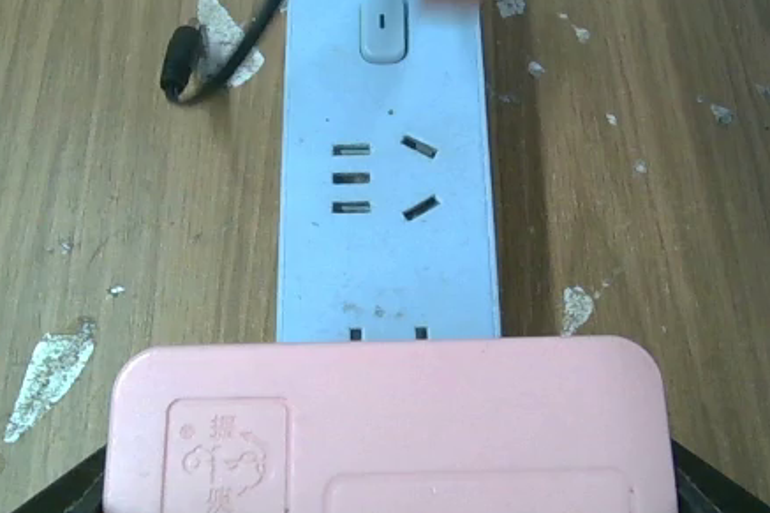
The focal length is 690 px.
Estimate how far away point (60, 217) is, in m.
0.174
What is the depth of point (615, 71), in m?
0.188
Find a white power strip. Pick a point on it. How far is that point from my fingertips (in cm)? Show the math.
Where the fingertips would meet: at (392, 469), depth ≈ 9.6 cm
White power strip: at (388, 233), depth ≈ 13.7 cm
Forward = object depth - fingertip depth = 13.7 - 9.6 = 4.1 cm
Right of the fingertips ≈ -0.1 cm
Down from the fingertips ≈ -3.3 cm
Straight-line distance = √(forward² + right² + down²) = √(4.1² + (-0.1)² + (-3.3)²) = 5.3 cm
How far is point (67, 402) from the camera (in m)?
0.158
